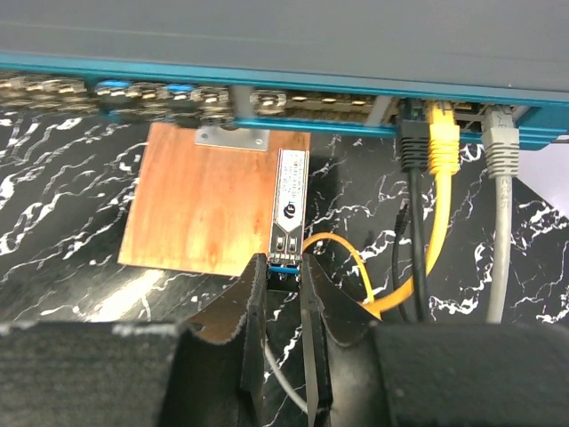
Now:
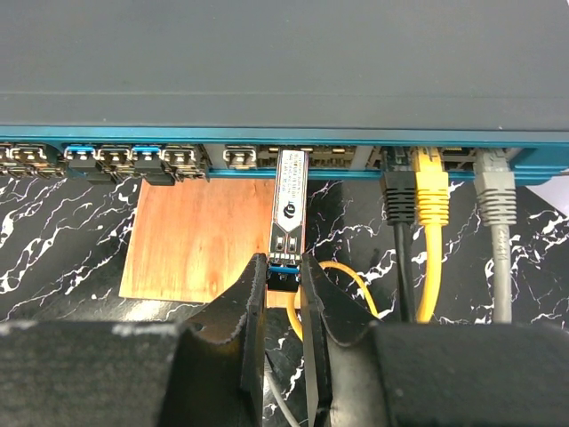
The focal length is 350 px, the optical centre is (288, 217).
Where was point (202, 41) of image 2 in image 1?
out of view
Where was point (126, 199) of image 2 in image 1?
[128, 168]
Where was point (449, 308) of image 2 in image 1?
[439, 288]
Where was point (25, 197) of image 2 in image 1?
[25, 161]
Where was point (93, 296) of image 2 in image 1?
[92, 262]
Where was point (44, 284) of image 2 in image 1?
[43, 248]
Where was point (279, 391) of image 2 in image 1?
[274, 360]
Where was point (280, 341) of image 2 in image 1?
[275, 312]
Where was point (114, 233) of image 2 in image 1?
[115, 201]
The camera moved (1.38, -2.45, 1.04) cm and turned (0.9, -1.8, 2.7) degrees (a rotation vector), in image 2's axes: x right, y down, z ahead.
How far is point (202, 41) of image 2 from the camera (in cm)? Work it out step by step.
Same point in image 1: out of view, so can't triangulate
Depth by eye ≈ 15.7 cm
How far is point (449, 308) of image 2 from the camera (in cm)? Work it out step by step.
Same point in image 1: (439, 288)
Lens distortion: small
With the camera's turn undone = (439, 288) rotated by (-0.9, 1.8, -2.7) degrees = (456, 287)
Shift in y = 287 - 308 = -21 px
Pixels from centre = 287 - 217 = 70 px
Depth = (focal length × move down - pixels from centre × move ahead) / shift = (350 × (-2.45) - 70 × 1.04) / (-21) = (-857.5 - 72.8) / (-21) = -930.3 / (-21) = 44.3 cm
